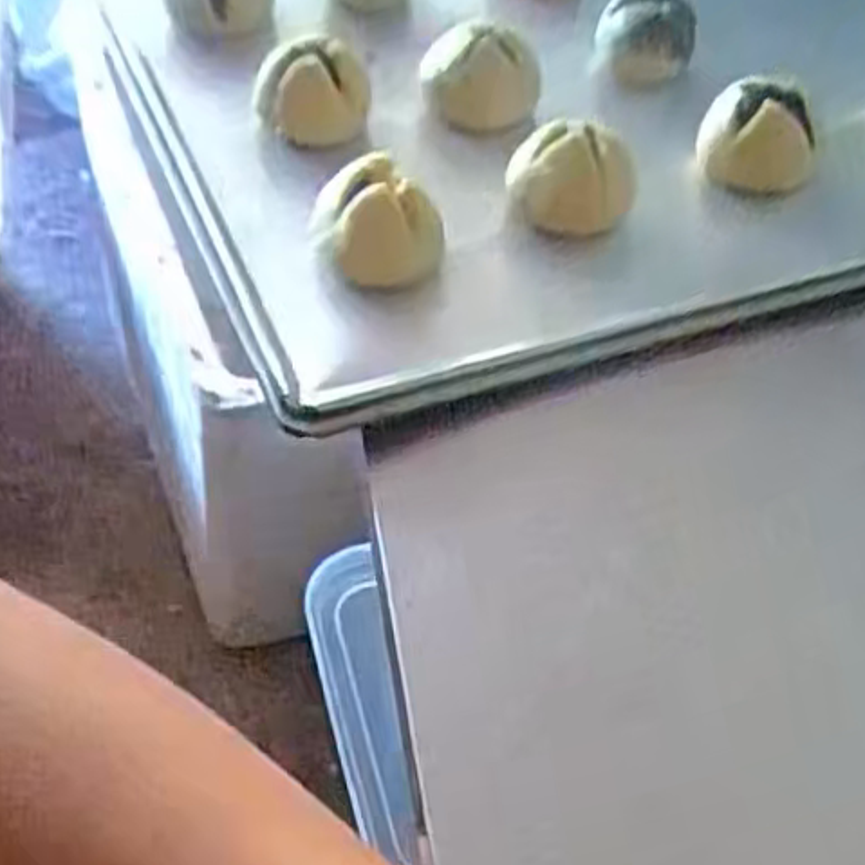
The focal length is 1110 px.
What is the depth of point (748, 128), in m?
0.403
